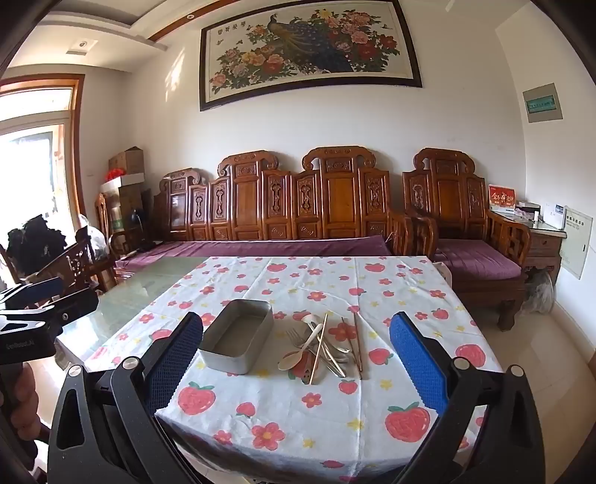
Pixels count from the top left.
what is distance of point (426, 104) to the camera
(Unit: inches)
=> roughly 48.7 in
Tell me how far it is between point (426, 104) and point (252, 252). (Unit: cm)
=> roughly 166.4 cm
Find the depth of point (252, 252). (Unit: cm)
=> roughly 142.9 cm
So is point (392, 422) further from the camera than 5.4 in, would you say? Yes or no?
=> yes
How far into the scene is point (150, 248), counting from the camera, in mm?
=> roughly 1733 mm
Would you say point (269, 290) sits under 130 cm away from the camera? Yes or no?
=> yes
